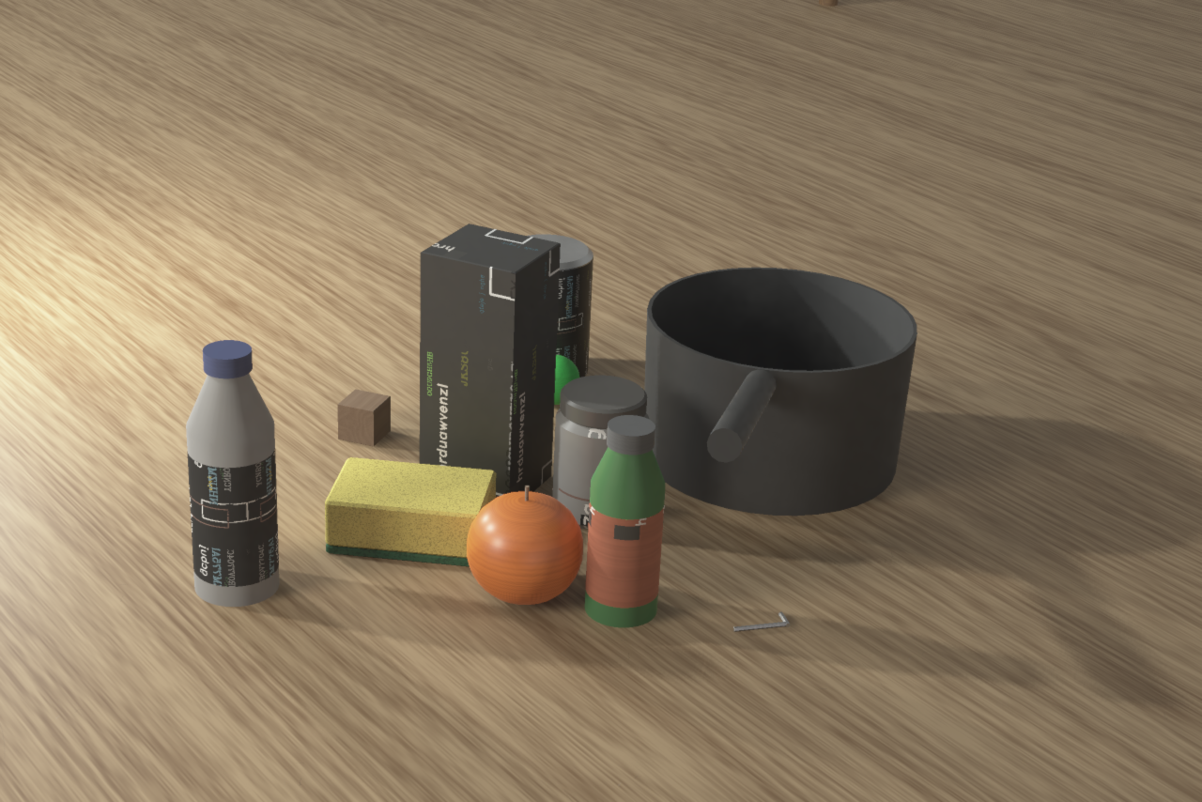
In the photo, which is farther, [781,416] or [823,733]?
[781,416]

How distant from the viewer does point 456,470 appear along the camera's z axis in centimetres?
132.2

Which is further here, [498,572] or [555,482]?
[555,482]

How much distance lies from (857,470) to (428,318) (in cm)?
32.8

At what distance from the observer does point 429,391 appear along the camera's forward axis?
134.1 cm

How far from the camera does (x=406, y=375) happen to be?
61.34 inches

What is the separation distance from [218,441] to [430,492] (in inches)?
6.80

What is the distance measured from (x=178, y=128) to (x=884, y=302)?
0.991 m

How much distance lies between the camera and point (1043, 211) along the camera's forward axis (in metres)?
2.003

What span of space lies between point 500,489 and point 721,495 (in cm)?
16.1

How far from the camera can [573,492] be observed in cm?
132.3

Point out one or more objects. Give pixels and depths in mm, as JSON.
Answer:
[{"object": "pot", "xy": [806, 414], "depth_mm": 1332}, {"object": "bottle", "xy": [625, 527], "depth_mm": 1190}]

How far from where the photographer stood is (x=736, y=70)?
2.452 metres

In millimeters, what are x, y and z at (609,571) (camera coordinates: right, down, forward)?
(6, 108, 1206)

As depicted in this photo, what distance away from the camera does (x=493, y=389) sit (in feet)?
4.319

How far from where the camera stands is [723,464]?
1.361m

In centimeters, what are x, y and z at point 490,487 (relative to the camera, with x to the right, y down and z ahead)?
(-7.6, 6.0, 130.5)

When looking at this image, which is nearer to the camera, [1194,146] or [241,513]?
[241,513]
